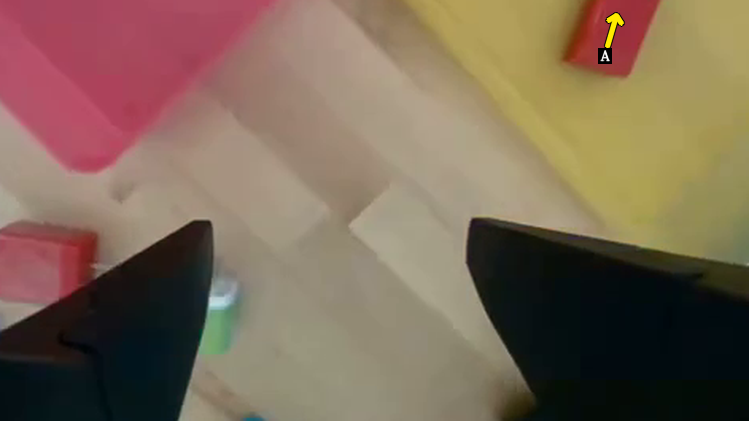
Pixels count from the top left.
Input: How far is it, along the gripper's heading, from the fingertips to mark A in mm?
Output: 206
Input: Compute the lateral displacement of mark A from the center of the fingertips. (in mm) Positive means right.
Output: 169
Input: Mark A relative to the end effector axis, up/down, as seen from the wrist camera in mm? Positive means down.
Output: -30
